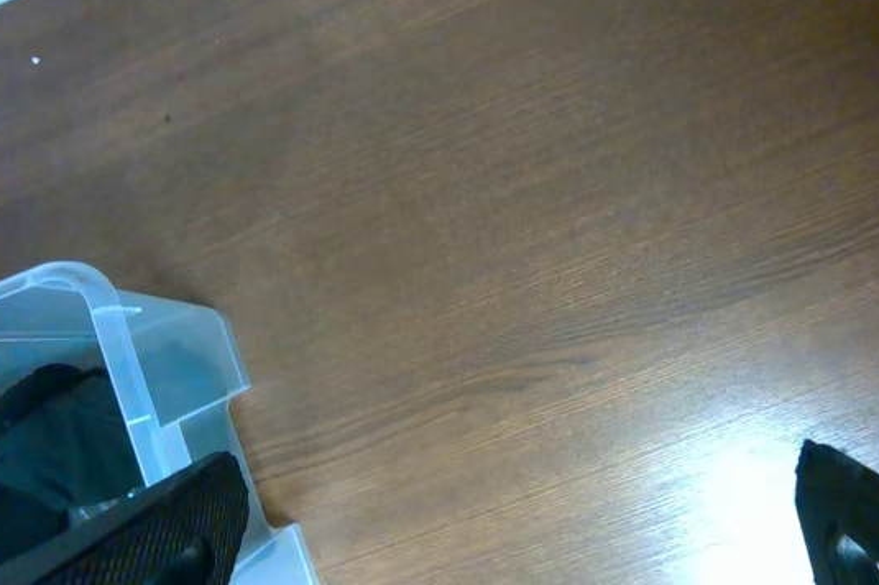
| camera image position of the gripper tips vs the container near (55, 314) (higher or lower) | lower |
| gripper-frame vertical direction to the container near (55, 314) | down |
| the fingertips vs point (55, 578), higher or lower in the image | higher |
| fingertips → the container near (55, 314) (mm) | 312 |
